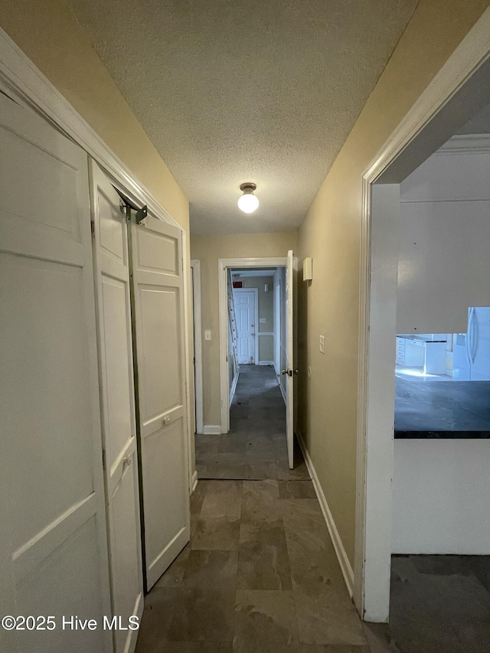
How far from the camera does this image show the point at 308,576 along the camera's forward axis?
144cm

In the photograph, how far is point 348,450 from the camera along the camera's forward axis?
1.39 metres

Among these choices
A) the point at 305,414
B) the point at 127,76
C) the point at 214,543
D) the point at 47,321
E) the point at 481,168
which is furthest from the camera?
the point at 305,414

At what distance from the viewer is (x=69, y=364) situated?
754 millimetres

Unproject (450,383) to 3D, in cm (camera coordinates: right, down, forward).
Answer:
(159, 44, 199)

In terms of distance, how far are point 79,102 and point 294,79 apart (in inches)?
31.0

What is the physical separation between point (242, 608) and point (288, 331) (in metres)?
1.86

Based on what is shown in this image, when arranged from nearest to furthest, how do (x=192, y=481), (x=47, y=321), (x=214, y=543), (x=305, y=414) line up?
(x=47, y=321), (x=214, y=543), (x=192, y=481), (x=305, y=414)

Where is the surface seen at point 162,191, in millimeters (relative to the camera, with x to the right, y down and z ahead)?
(-507, -830, 1591)

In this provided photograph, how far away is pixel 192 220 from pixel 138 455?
2.19m

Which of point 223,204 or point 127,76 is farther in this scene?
point 223,204

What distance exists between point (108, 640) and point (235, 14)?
211 cm

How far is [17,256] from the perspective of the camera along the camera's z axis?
0.60m

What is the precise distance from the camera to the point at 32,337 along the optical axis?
64 cm

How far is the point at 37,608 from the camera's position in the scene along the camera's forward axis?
0.64 meters

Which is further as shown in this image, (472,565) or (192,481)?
(192,481)

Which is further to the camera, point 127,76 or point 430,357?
point 430,357

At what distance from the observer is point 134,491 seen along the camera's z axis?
1207 mm

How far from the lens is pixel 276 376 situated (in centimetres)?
583

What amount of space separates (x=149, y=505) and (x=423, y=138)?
1932 mm

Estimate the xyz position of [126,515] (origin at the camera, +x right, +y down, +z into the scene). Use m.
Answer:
(-0.51, 0.82, 1.12)

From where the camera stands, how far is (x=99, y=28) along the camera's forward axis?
817 mm

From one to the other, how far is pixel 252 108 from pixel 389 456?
1.68 meters
